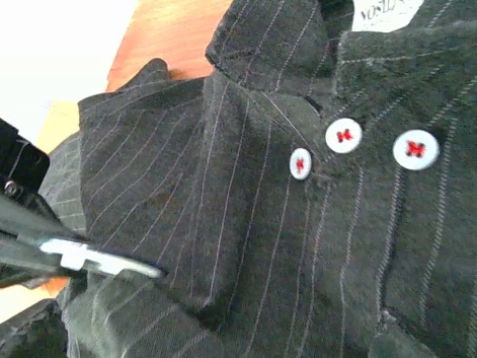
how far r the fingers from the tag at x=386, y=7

11.5 cm.

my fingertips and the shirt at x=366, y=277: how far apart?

About 4.5 cm straight-line.

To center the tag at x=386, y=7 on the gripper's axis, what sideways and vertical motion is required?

Shift 5.6 cm to the right and 6.4 cm up.

